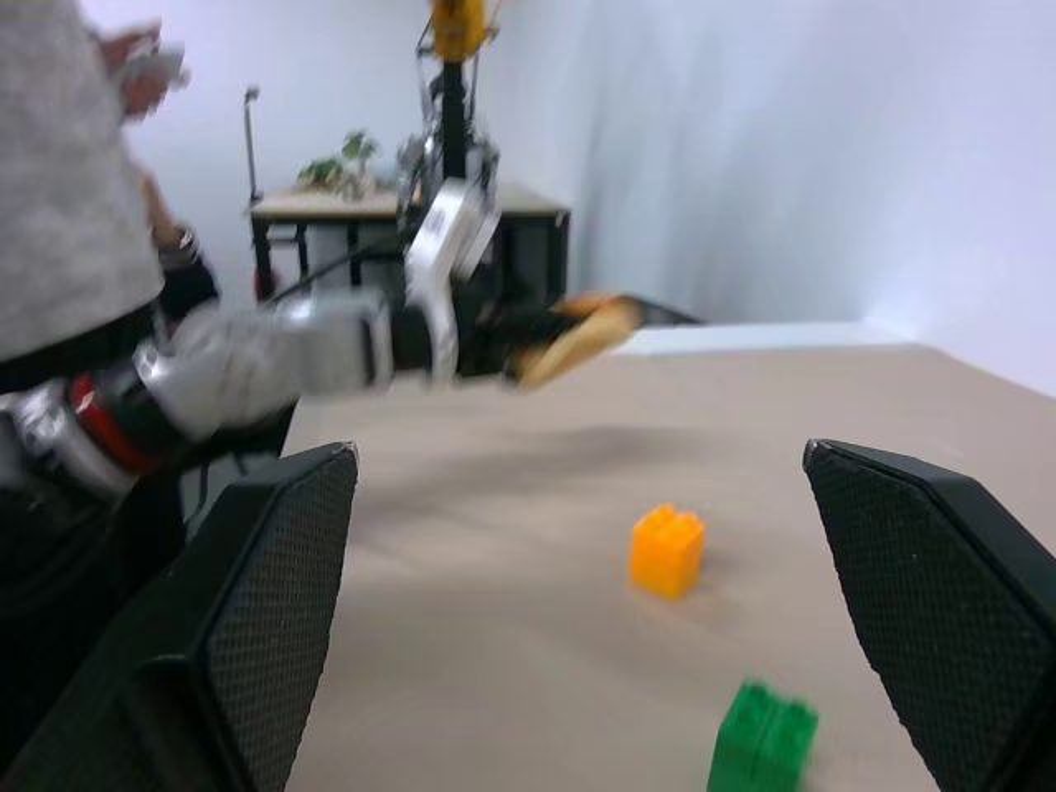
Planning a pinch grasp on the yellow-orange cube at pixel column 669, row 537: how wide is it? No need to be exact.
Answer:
4cm
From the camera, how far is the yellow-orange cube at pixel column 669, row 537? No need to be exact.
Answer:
36cm
